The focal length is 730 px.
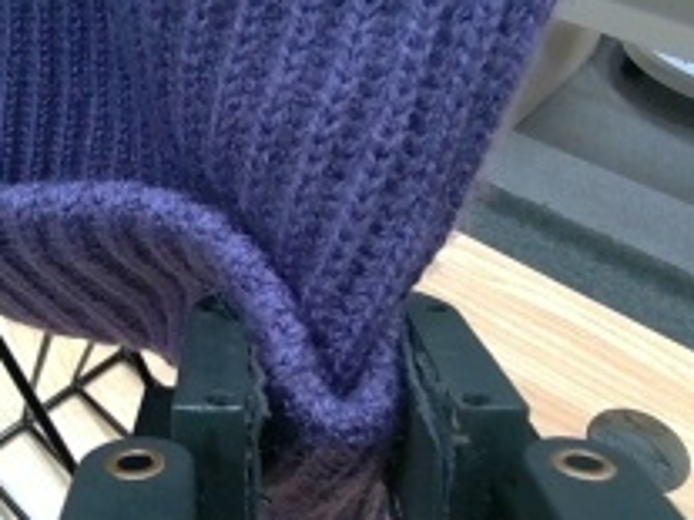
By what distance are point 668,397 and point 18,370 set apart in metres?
0.346

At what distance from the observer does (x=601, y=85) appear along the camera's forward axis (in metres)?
1.830

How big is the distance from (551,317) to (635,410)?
7.1 centimetres

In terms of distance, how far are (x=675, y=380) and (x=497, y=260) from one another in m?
0.121

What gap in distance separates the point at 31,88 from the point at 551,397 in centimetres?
33.0

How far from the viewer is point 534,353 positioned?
419 millimetres

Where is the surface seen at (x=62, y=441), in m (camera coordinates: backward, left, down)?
(-0.337, 0.139, 0.088)

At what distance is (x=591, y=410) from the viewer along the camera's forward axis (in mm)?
394

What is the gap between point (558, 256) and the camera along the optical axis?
54.33 inches

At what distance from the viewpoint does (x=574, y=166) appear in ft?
5.209

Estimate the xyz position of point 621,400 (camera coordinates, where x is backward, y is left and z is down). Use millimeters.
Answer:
(-401, -143, 75)

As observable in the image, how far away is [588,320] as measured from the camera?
0.443 meters

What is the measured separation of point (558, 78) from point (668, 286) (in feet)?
2.094

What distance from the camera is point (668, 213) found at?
1.495 m

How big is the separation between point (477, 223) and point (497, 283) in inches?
38.88

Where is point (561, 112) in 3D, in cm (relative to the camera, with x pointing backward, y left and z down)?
(-173.5, -47.5, -33.0)

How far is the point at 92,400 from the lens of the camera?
1.179ft

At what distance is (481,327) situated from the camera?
428 mm
